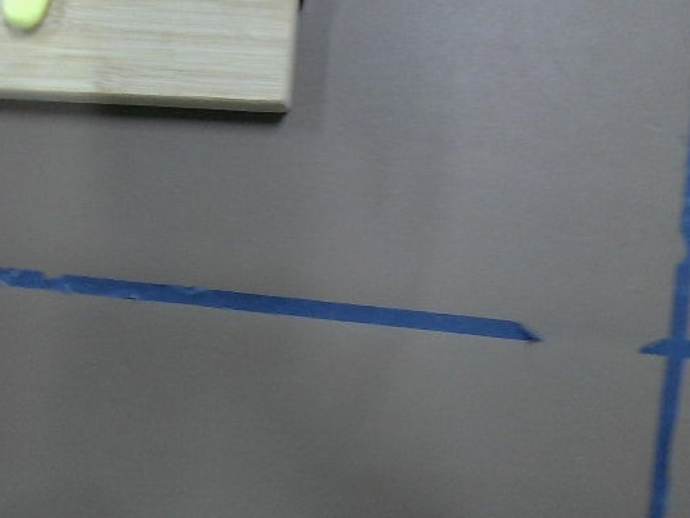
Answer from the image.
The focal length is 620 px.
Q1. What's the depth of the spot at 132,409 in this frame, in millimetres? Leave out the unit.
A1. 347

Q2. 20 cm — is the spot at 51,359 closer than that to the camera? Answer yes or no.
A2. no

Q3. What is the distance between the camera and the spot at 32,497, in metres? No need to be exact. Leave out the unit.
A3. 0.35

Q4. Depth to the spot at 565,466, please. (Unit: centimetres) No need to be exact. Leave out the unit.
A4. 34

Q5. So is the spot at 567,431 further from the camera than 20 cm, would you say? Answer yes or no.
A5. yes

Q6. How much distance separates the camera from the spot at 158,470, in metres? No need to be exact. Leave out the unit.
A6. 0.35

